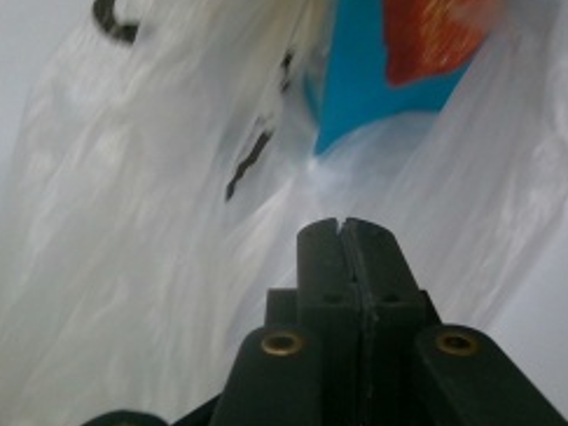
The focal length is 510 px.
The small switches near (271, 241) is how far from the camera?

No small switches in this image

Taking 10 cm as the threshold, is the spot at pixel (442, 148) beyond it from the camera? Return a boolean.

True

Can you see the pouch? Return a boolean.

True

